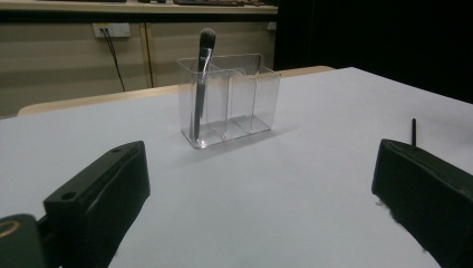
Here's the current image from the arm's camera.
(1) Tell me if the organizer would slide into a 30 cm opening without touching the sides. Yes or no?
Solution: Yes.
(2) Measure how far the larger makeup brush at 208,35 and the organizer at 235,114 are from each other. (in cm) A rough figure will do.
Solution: Measured in 3D, the distance from the larger makeup brush at 208,35 to the organizer at 235,114 is 10 cm.
